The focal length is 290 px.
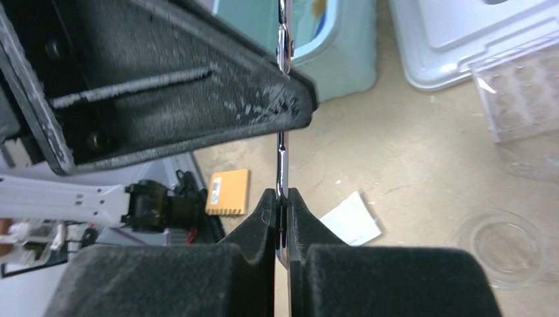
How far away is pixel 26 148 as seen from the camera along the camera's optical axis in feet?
0.289

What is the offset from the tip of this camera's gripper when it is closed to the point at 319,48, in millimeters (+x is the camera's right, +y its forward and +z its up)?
(34, 115, 121)

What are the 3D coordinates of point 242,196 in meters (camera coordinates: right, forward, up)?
(-0.074, 0.496, -0.057)

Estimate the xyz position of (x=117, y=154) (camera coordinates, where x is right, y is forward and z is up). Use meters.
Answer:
(-0.055, 0.094, 0.003)

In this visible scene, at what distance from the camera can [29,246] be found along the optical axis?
1.155 m

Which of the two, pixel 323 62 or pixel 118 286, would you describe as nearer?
pixel 118 286

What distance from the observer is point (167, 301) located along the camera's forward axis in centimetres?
3.1

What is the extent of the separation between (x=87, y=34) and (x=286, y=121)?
0.219 feet

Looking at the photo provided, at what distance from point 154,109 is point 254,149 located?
0.422 metres

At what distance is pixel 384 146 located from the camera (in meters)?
0.354

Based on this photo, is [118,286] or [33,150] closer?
[118,286]

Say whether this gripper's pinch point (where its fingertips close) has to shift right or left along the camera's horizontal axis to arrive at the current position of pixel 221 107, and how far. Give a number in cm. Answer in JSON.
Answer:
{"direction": "left", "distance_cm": 1.9}

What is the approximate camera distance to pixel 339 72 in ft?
1.069

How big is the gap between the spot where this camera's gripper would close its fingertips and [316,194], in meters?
0.262

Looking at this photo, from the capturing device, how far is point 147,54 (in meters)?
0.088

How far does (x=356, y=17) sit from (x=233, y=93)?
0.284 metres

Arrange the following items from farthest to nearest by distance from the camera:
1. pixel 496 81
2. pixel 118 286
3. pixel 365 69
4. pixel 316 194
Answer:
pixel 316 194 > pixel 365 69 > pixel 496 81 > pixel 118 286

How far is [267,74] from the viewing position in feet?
0.290

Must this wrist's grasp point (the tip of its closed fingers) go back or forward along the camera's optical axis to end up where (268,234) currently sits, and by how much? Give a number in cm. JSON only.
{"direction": "back", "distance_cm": 6.2}

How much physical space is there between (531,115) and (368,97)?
0.174 metres

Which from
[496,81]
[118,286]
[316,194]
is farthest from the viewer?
[316,194]

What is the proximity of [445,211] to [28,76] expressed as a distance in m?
0.331

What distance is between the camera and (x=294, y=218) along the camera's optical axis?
9.9cm

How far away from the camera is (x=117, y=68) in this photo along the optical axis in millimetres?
89

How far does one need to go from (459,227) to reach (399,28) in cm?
24.7

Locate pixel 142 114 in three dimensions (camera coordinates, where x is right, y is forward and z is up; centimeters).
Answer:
(-4.7, 9.3, 1.6)

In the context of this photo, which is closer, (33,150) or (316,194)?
(33,150)
